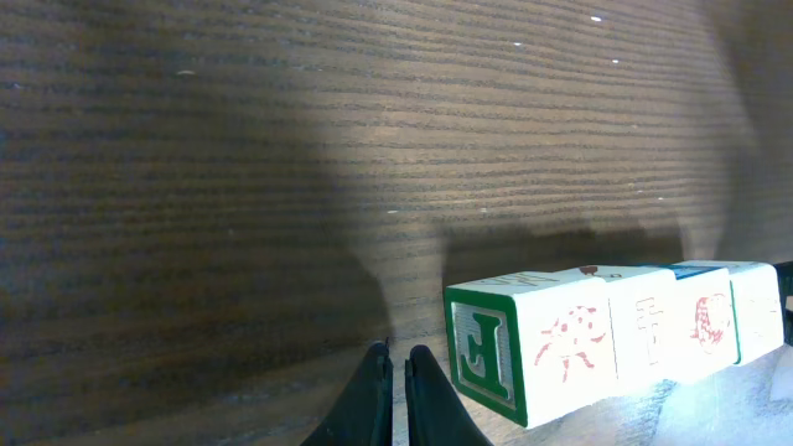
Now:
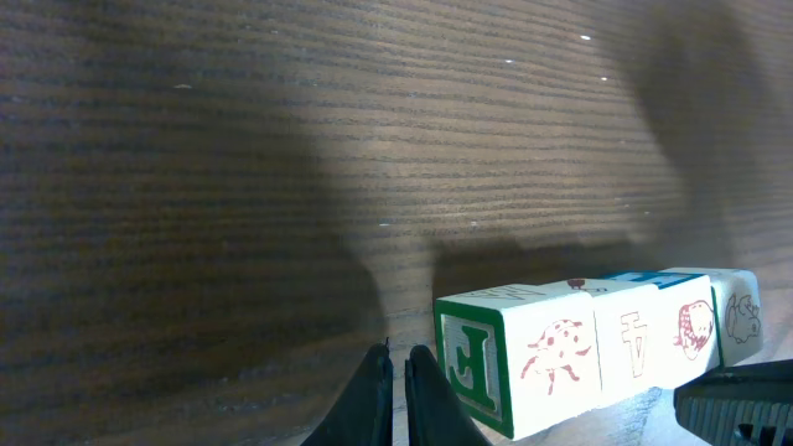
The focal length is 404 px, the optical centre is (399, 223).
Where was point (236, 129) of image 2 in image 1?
[240, 115]
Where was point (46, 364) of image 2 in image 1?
[54, 354]
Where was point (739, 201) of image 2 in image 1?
[756, 186]
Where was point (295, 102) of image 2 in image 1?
[300, 87]
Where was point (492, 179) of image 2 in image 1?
[502, 164]
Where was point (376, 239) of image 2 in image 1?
[383, 226]
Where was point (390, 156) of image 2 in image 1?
[398, 142]
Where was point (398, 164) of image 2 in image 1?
[405, 149]
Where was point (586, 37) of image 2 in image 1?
[597, 19]
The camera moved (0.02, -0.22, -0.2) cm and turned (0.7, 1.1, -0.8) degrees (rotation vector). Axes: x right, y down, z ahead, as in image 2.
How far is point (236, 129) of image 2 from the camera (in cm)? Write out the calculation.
Same point in image 1: (240, 115)
Lens distortion: small
Corrected for the turn = (240, 115) rotated by (-0.7, -1.1, 0.8) degrees = (233, 117)
Shift in y = 117 - 129 = -12 px
Pixels from centre = 117 - 223 = -106 px
Depth = (focal length × move down - pixels from centre × move ahead) / shift = (404 × (-0.22) - (-106) × (-0.2)) / (-12) = (-88.88 - 21.2) / (-12) = -110.08 / (-12) = 9.2 cm
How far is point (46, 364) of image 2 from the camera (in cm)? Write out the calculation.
Same point in image 1: (54, 354)
Lens distortion: small
Corrected for the turn = (54, 354) rotated by (-0.7, -1.1, 0.8) degrees = (37, 357)
Shift in x = 37 - 46 = -9 px, too small to triangulate
Depth ≈ 7.6 cm
